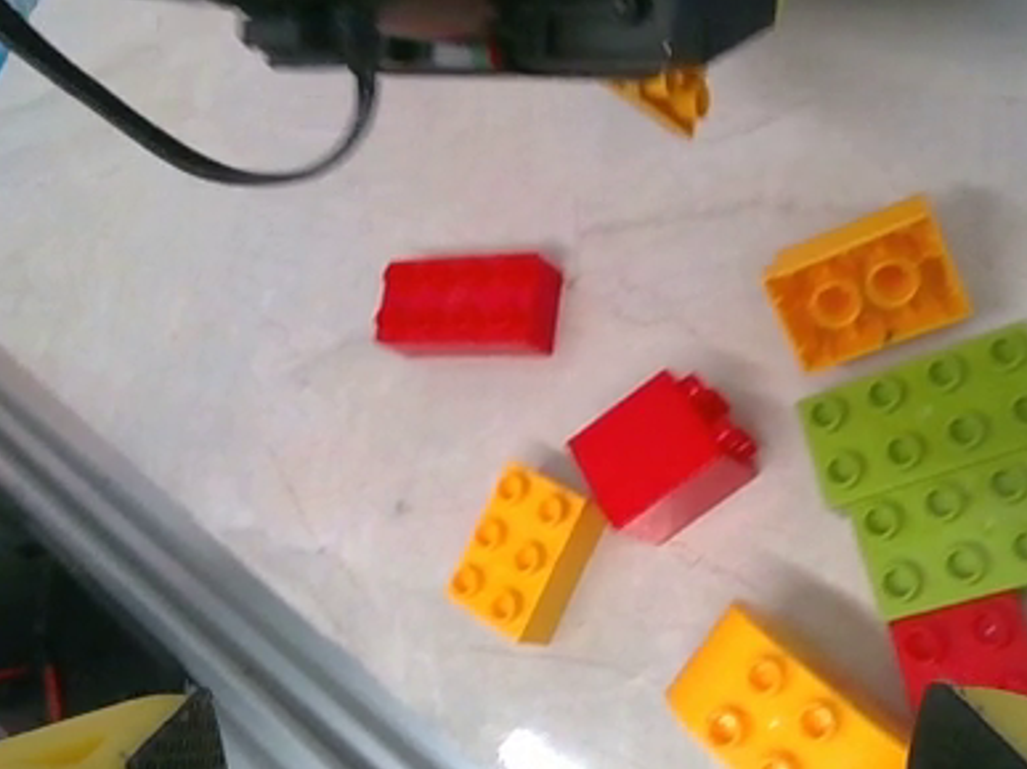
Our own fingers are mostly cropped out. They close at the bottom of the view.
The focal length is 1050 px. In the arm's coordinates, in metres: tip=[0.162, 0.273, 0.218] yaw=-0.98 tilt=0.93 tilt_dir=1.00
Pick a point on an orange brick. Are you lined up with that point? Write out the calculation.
Orange brick: pixel (821, 759)
Where the gripper would land, going straight down: (945, 749)
Error right in the image ≈ -0.022 m
Error up in the image ≈ -0.002 m
Image right, in the arm's axes = (cos(yaw), sin(yaw)) = (cos(-0.98), sin(-0.98)) = (0.557, -0.830)
Image up, in the arm's axes = (-sin(yaw), cos(yaw)) = (0.830, 0.557)
Move = error right · image right + error up · image up = -0.022 · (0.557, -0.830) + (-0.002) · (0.830, 0.557) = (-0.014, 0.017) m
New position = tip + move = (0.162, 0.273) + (-0.014, 0.017) = (0.148, 0.290) m
Distance to move = √((-0.014)² + 0.017²) = 0.022 m
Lined up (within 0.02 m)? 0.022 ≥ 0.02, so no
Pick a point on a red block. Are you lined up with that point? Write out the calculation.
Red block: pixel (662, 457)
Where the gripper would land, going straight down: (945, 749)
Error right in the image ≈ -0.061 m
Error up in the image ≈ 0.077 m
Image right, in the arm's axes = (cos(yaw), sin(yaw)) = (cos(-0.98), sin(-0.98)) = (0.557, -0.830)
Image up, in the arm's axes = (-sin(yaw), cos(yaw)) = (0.830, 0.557)
Move = error right · image right + error up · image up = -0.061 · (0.557, -0.830) + 0.077 · (0.830, 0.557) = (0.030, 0.094) m
New position = tip + move = (0.162, 0.273) + (0.030, 0.094) = (0.192, 0.367) m
Distance to move = √(0.030² + 0.094²) = 0.099 m
Lined up (within 0.02 m)? 0.099 ≥ 0.02, so no
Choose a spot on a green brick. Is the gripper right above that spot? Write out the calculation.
Green brick: pixel (1023, 521)
Where the gripper would land, going straight down: (945, 749)
Error right in the image ≈ 0.028 m
Error up in the image ≈ 0.051 m
Image right, in the arm's axes = (cos(yaw), sin(yaw)) = (cos(-0.98), sin(-0.98)) = (0.557, -0.830)
Image up, in the arm's axes = (-sin(yaw), cos(yaw)) = (0.830, 0.557)
Move = error right · image right + error up · image up = 0.028 · (0.557, -0.830) + 0.051 · (0.830, 0.557) = (0.058, 0.005) m
New position = tip + move = (0.162, 0.273) + (0.058, 0.005) = (0.220, 0.278) m
Distance to move = √(0.058² + 0.005²) = 0.058 m
Lined up (within 0.02 m)? 0.058 ≥ 0.02, so no
